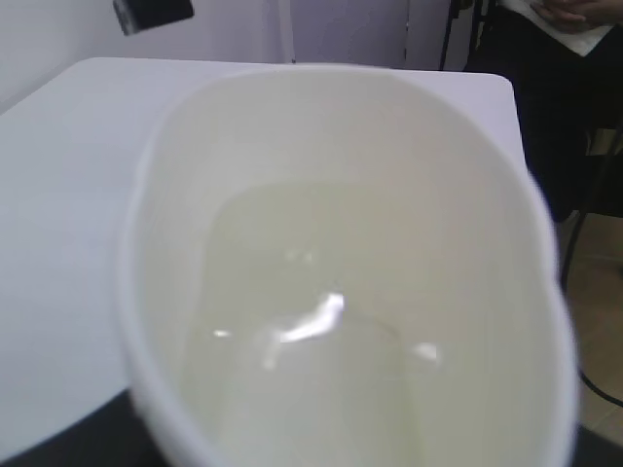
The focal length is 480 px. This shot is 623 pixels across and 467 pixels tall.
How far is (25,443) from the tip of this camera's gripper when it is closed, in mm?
239

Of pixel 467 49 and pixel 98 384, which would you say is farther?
pixel 467 49

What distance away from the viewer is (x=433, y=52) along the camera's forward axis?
5.471 ft

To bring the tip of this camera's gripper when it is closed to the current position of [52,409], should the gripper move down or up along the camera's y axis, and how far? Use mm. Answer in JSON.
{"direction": "down", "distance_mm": 81}

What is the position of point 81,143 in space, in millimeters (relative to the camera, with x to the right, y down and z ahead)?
(-250, -81, 525)

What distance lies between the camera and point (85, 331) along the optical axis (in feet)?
1.08

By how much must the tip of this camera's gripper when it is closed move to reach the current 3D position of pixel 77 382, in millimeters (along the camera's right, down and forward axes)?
(-146, 70, 177)

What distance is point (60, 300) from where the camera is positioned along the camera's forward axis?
1.153 ft

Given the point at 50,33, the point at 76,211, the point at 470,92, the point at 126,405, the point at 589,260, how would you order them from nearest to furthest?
1. the point at 126,405
2. the point at 76,211
3. the point at 470,92
4. the point at 50,33
5. the point at 589,260

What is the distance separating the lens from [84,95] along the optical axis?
24.28 inches

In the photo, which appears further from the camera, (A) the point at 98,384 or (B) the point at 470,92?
(B) the point at 470,92

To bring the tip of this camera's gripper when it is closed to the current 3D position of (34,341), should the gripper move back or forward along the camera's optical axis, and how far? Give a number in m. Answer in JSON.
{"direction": "forward", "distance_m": 0.204}

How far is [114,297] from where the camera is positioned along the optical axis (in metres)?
0.35

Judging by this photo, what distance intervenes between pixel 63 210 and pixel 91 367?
185 mm

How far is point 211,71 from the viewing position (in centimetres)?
66.0

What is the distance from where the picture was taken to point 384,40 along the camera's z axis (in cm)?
183.6

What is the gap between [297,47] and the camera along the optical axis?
1826mm

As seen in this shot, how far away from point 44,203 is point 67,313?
15.1cm

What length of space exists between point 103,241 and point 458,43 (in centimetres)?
136.9

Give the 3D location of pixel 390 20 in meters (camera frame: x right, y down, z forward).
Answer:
(0.295, -0.733, 1.792)

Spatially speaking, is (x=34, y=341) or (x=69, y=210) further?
(x=69, y=210)

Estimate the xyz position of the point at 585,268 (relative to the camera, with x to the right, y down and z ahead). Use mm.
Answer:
(793, 146, 1398)

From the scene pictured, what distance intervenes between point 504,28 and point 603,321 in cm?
79.2

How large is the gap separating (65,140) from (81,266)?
0.22m

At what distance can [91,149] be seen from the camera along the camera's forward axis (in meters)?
0.52

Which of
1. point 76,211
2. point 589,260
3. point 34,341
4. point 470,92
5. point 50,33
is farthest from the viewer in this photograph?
point 589,260

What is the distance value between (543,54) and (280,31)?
0.92 meters
